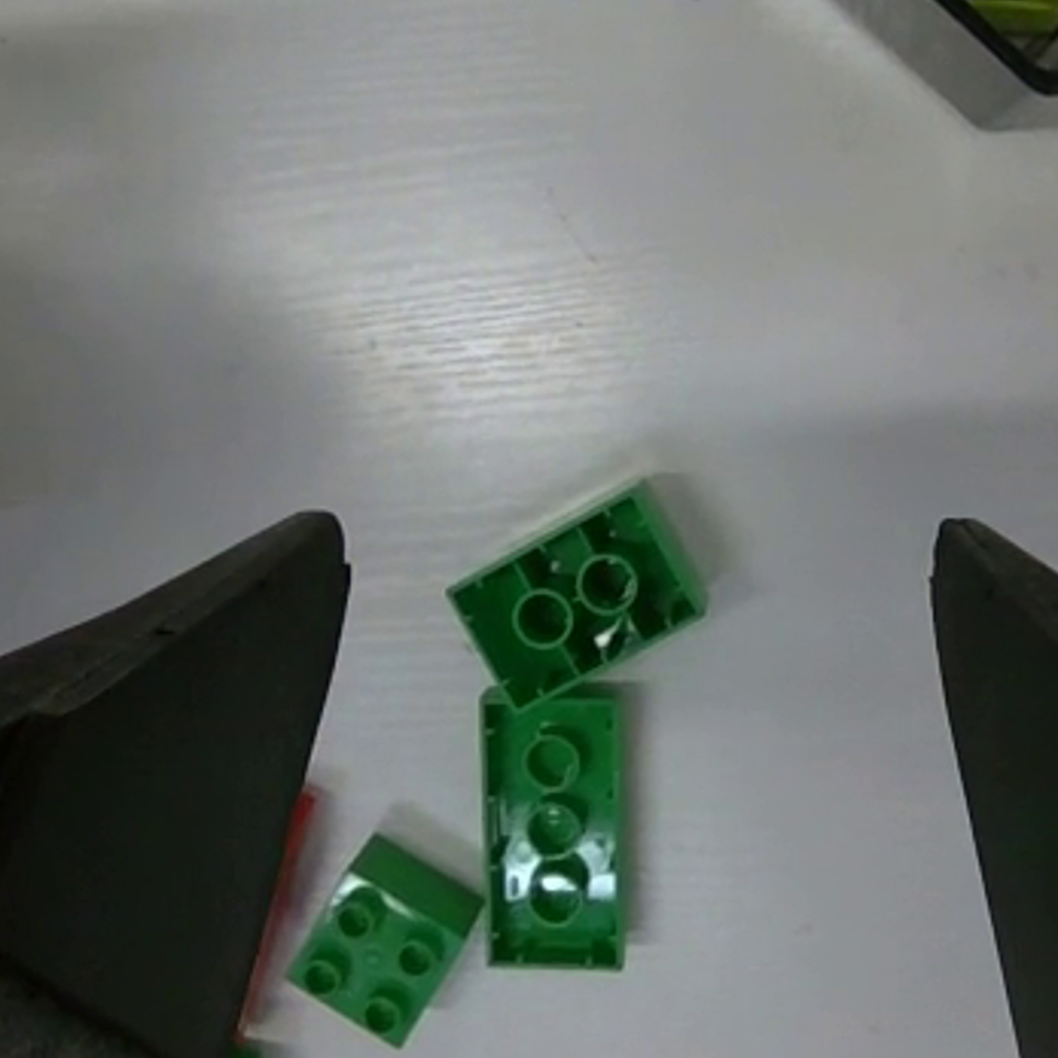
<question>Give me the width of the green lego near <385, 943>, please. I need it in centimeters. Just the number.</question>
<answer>3.0</answer>
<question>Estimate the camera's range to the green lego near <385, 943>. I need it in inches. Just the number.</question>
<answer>10.5</answer>
